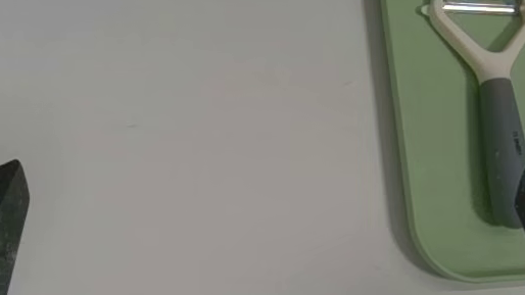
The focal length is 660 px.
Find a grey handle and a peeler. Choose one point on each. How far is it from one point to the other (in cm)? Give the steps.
Grey handle: pixel (498, 112), depth: about 36.4 cm
Peeler: pixel (490, 63), depth: about 37.6 cm
Offset across the image: about 3.0 cm
Depth offset = 37.6 - 36.4 = 1.2 cm
Straight-line distance = sqrt(offset across the image^2 + depth offset^2) = sqrt(3.0^2 + 1.2^2) = 3.2 cm
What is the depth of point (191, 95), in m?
0.357
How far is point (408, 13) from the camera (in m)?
0.387
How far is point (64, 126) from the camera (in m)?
0.342
